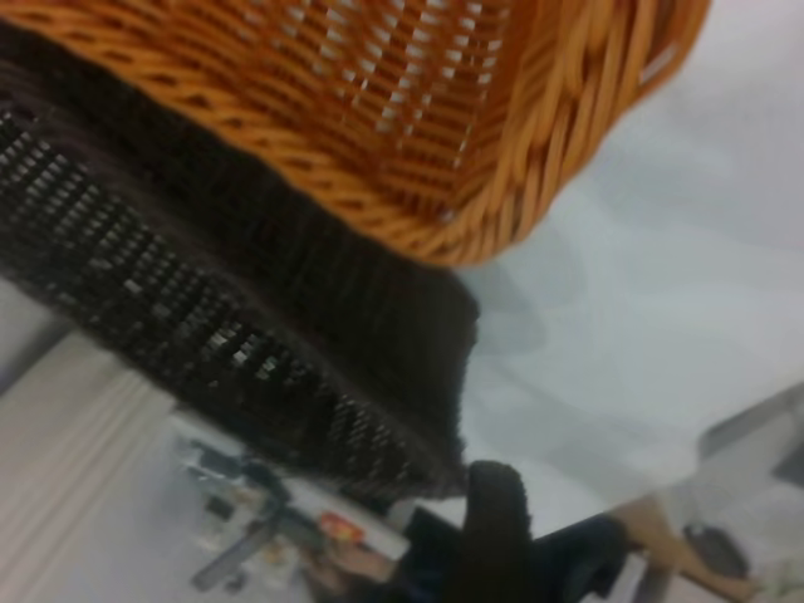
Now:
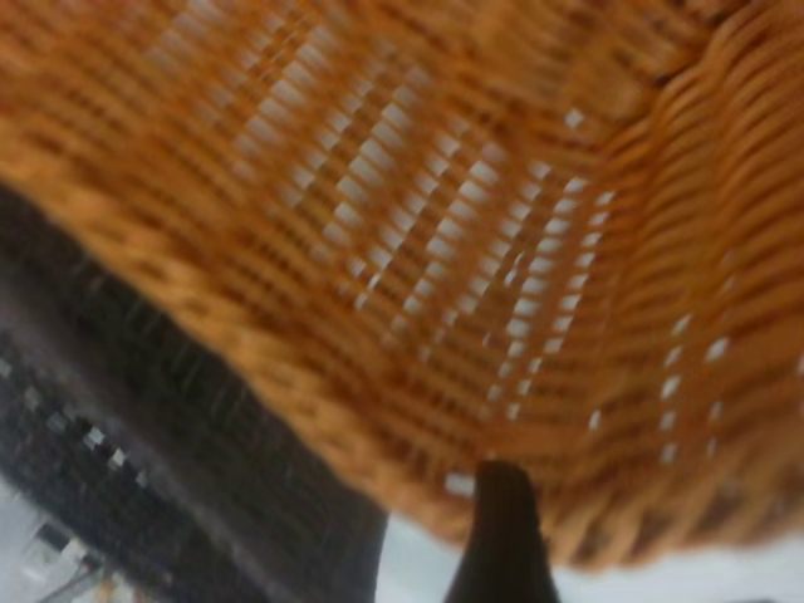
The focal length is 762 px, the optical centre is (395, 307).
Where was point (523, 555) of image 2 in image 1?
on the gripper
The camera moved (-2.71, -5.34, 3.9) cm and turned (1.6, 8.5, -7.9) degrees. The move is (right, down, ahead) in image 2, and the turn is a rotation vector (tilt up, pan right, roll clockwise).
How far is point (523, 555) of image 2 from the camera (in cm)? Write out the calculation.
Same point in image 1: it moves with the camera, so can't triangulate
Depth ≈ 9.2 cm
